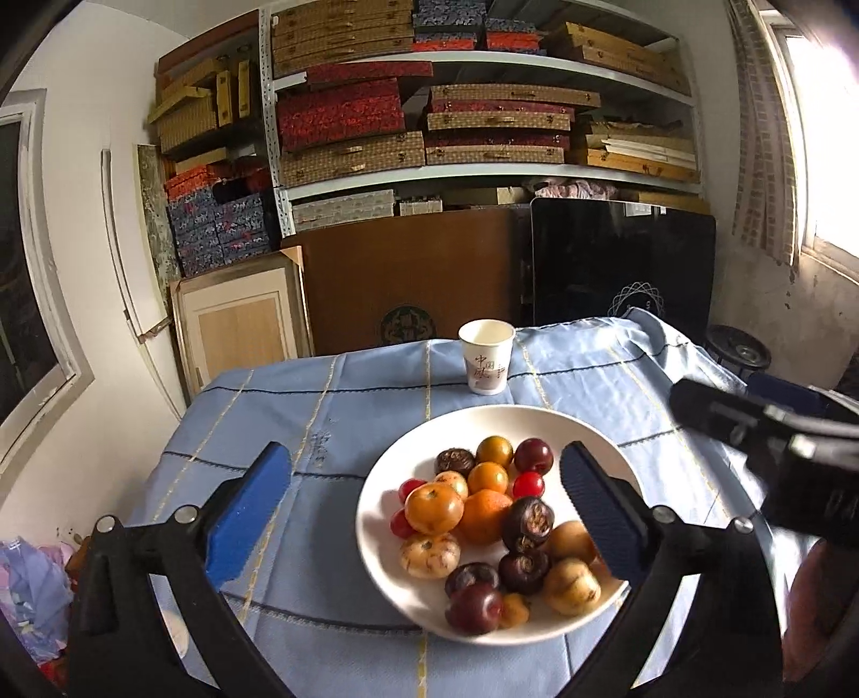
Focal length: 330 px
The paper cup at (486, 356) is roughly 6.1 cm across.
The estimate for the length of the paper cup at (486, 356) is 10.4 cm.
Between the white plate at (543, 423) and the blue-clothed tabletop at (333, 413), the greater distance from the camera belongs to the blue-clothed tabletop.
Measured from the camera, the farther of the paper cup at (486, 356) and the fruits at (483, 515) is the paper cup.
